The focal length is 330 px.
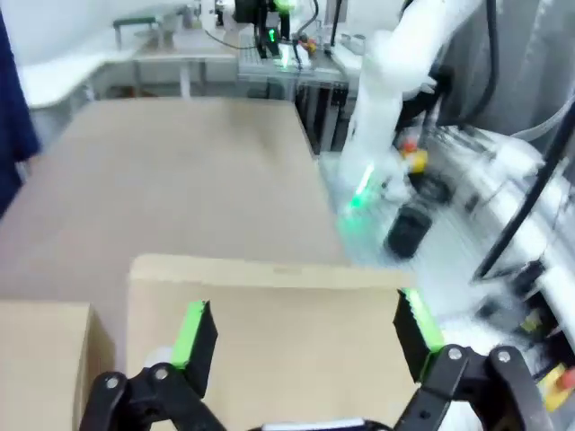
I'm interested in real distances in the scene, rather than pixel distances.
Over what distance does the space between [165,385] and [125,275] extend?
35.5 cm

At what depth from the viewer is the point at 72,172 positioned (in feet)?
1.73

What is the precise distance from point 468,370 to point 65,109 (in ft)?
4.53

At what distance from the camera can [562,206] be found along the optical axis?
767mm

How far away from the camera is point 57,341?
21.9 centimetres

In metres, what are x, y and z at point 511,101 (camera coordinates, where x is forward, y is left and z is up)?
(2.152, -1.882, 0.994)

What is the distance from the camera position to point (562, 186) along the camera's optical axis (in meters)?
0.85

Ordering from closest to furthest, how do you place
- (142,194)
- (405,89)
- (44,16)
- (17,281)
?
(17,281) → (142,194) → (405,89) → (44,16)

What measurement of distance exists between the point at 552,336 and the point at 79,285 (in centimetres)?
92.2

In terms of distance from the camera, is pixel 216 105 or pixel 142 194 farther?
pixel 216 105

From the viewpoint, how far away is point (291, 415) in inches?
11.28

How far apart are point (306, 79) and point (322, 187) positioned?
4.563 ft

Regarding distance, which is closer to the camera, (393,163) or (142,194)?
(142,194)

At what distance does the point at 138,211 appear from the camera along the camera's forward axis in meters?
0.48

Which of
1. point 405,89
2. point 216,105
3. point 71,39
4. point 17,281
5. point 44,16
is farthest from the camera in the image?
point 71,39

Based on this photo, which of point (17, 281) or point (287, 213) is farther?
point (287, 213)

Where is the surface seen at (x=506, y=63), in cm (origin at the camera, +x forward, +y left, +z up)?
(207.6, -184.3, 132.3)

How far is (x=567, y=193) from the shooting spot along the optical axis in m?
0.82

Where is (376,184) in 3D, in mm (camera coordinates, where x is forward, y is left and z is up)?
(814, -230, 92)

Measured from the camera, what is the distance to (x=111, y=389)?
8.2 cm

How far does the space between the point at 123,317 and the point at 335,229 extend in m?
0.34

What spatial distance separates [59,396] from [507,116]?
307.8 centimetres

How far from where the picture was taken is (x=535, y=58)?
1.78m
